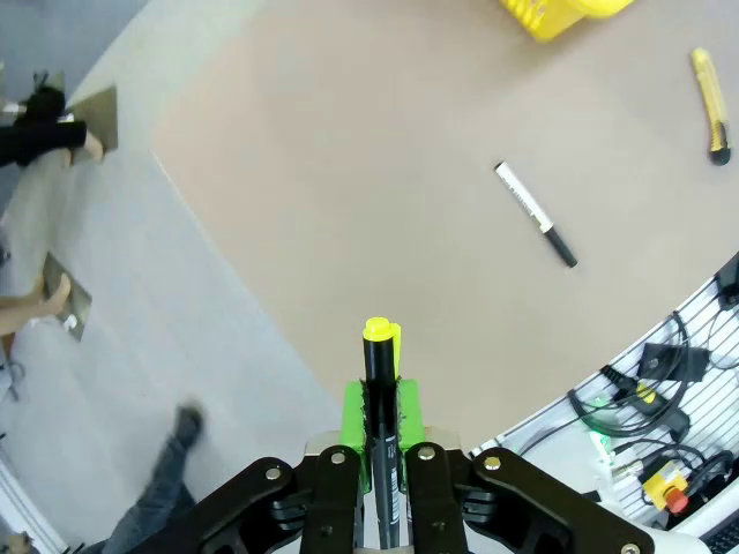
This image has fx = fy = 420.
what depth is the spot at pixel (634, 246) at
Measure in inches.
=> 16.3
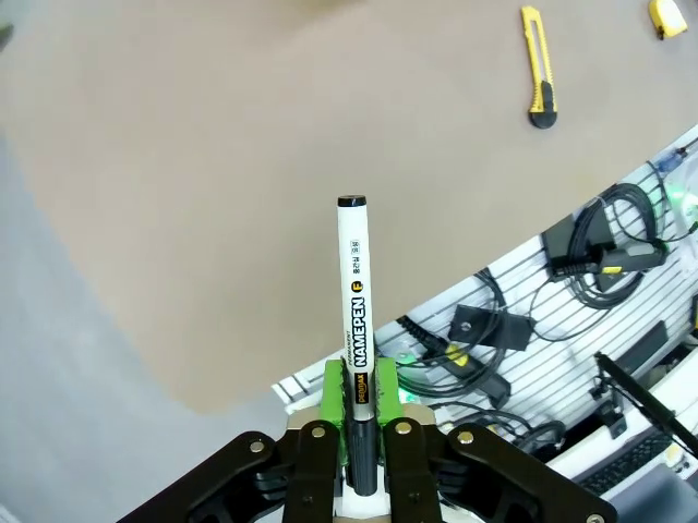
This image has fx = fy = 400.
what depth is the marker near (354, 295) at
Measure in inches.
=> 5.1
